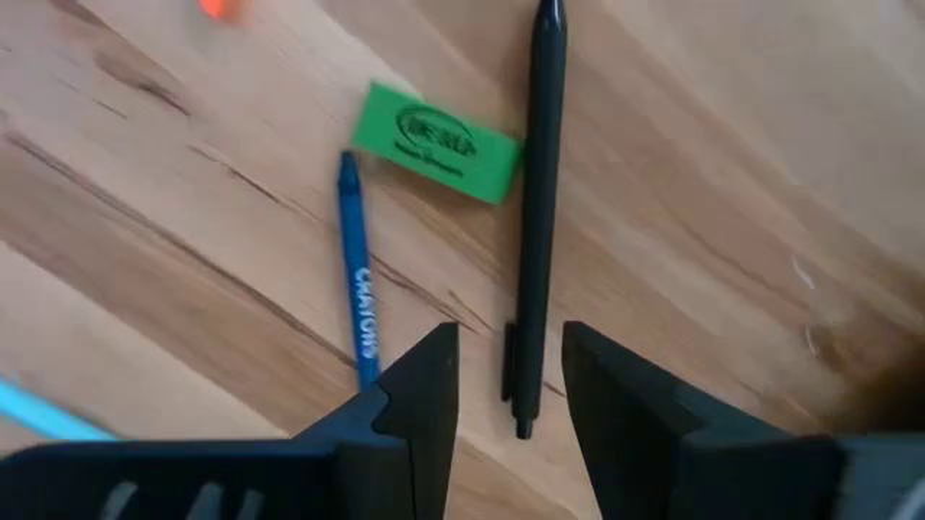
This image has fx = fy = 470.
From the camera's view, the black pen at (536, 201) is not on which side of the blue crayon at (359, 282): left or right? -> Left.
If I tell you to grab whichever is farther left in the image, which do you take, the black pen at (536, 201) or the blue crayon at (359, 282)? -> The blue crayon.
